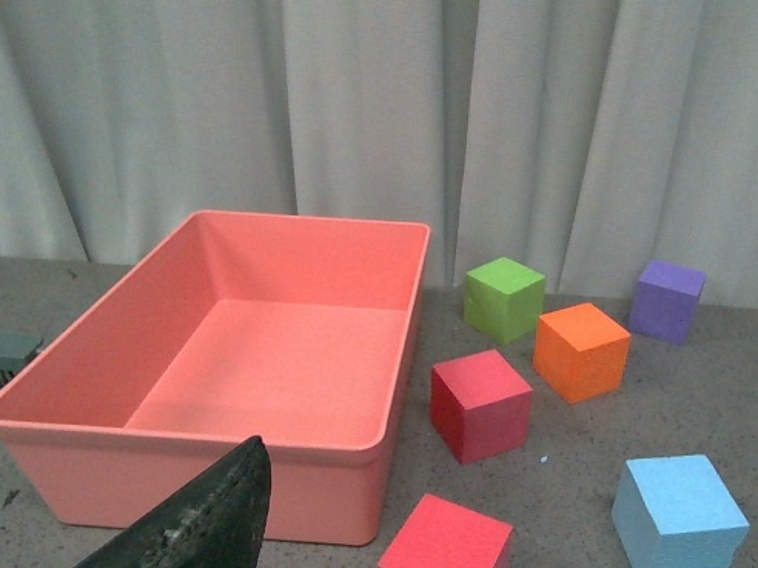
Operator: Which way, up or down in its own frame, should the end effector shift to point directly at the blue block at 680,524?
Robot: down
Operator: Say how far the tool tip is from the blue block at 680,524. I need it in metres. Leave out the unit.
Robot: 0.316
